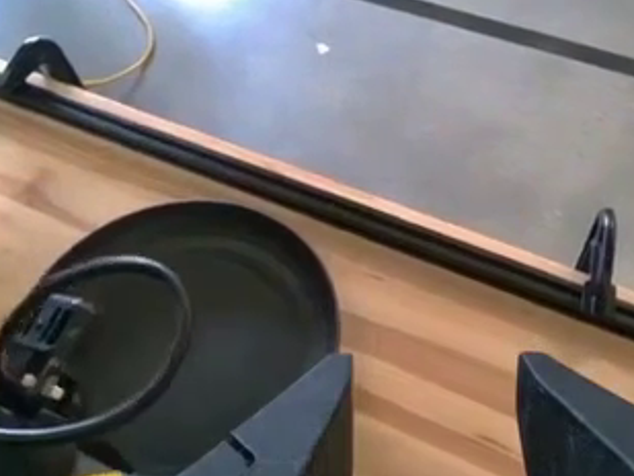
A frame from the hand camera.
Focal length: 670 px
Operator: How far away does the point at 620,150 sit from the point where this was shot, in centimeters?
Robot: The point at 620,150 sits about 166.3 cm away.
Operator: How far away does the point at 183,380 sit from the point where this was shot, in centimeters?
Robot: The point at 183,380 sits about 51.9 cm away.
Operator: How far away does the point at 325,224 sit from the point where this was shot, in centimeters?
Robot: The point at 325,224 sits about 59.3 cm away.
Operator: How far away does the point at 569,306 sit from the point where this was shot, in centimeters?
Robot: The point at 569,306 sits about 51.4 cm away.
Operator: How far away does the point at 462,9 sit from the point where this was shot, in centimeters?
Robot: The point at 462,9 sits about 203.9 cm away.
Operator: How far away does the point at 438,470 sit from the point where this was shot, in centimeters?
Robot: The point at 438,470 sits about 46.3 cm away.
